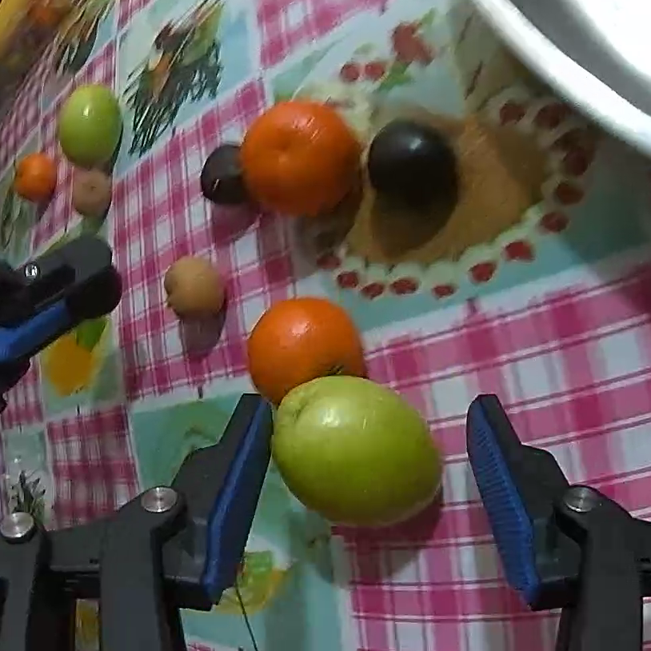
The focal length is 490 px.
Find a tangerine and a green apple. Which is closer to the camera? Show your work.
Tangerine: at (305, 339), depth ~ 13.7 cm
Green apple: at (353, 451), depth ~ 10.5 cm
Depths: 10.5 < 13.7
Closer: green apple
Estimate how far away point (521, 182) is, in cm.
14.0
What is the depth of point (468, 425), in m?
0.12
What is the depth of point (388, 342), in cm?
15.7
